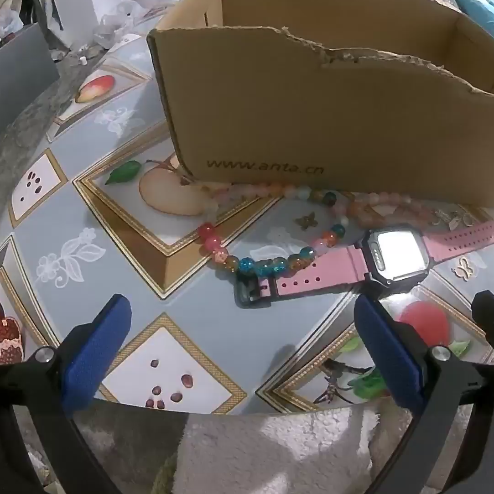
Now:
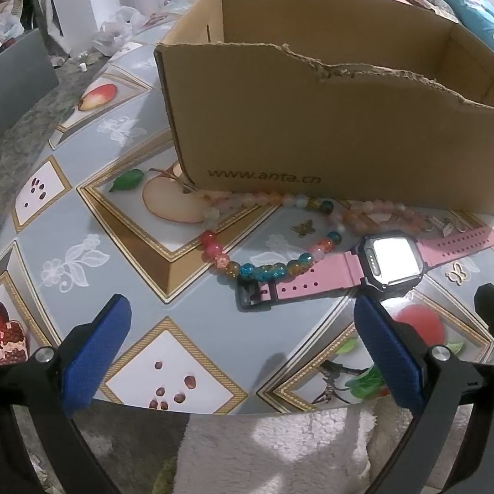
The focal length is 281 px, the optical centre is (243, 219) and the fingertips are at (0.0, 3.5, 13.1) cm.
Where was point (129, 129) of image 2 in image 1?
[127, 120]
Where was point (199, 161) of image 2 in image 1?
[196, 151]
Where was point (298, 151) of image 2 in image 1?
[300, 139]
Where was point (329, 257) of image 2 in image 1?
[332, 252]
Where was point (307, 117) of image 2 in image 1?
[310, 103]
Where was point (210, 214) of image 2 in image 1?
[209, 206]
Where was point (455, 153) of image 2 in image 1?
[463, 143]
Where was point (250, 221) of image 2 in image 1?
[250, 213]
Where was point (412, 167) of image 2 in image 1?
[419, 157]
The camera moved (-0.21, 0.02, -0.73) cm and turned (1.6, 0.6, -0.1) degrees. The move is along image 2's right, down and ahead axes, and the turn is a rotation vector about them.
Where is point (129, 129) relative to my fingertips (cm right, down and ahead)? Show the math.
Same point in image 1: (127, 120)
Lens distortion: too large to triangulate
Depth by eye ~ 25.1 cm
Right of the camera ~ -11.2 cm
Down from the camera ~ -8.9 cm
From the fingertips = (right, down, depth) - fingertips = (-11.2, -8.9, 25.1) - (0.0, 3.5, 13.1) = (-11.2, -12.4, 12.0) cm
Between the fingers? no
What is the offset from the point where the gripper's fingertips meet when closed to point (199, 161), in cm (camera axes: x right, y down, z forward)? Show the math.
Same point in image 1: (196, 151)
Lens distortion: small
Corrected for the turn = (196, 151) rotated by (-1.6, -0.6, 0.1) degrees = (193, 159)
Parallax in x = 193 - 199 = -6 px, too small to triangulate
Depth by eye ~ 18.2 cm
Right of the camera ~ -2.9 cm
Down from the camera ~ -3.9 cm
From the fingertips = (right, down, depth) - fingertips = (-2.9, -3.9, 18.2) - (0.0, 3.5, 13.1) = (-2.9, -7.4, 5.1) cm
Between the fingers? no
